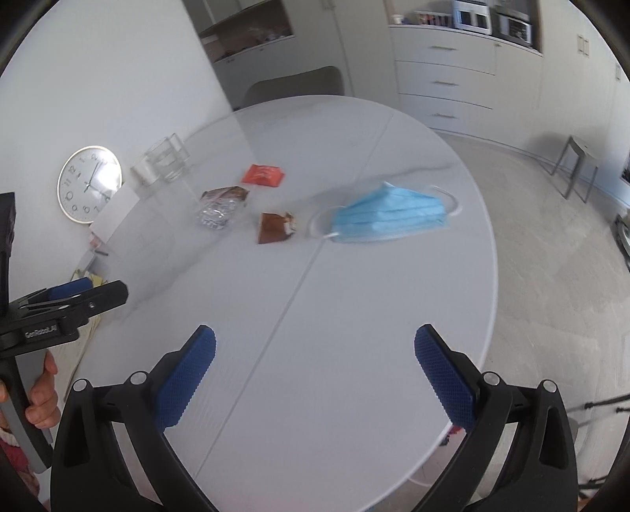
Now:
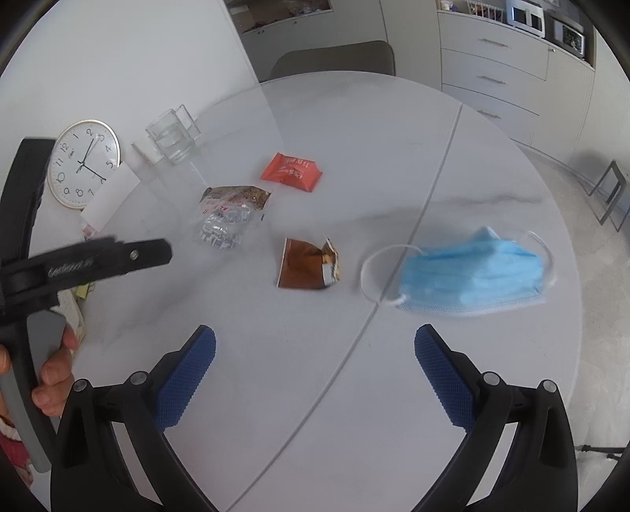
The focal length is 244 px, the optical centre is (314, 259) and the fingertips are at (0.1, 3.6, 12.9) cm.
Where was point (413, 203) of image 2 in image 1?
[346, 182]
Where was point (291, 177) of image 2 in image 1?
[263, 178]
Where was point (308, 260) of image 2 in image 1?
[275, 221]
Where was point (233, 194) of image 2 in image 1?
[223, 192]
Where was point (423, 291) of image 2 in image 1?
[347, 226]
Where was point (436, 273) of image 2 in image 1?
[353, 214]
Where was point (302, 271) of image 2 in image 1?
[272, 230]
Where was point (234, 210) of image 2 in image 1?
[225, 204]
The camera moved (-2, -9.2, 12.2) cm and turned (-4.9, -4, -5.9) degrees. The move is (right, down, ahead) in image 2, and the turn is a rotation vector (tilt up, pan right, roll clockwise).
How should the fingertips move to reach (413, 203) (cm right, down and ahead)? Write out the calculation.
Same point in image 1: (346, 182)
Lens distortion: too large to triangulate
Depth ≈ 26.3 cm
Right of the camera ≈ 11.6 cm
Down from the camera ≈ -6.6 cm
From the fingertips = (right, down, depth) - fingertips = (11.6, -6.6, 26.3) - (0.1, 3.6, 12.9) = (11.5, -10.2, 13.4) cm
Between the fingers? no
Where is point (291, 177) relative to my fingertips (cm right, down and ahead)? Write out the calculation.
Same point in image 1: (263, 178)
Lens distortion: too large to triangulate
Depth ≈ 31.5 cm
Right of the camera ≈ -3.1 cm
Down from the camera ≈ -11.2 cm
From the fingertips = (right, down, depth) - fingertips = (-3.1, -11.2, 31.5) - (0.1, 3.6, 12.9) = (-3.2, -14.8, 18.6) cm
Between the fingers? no
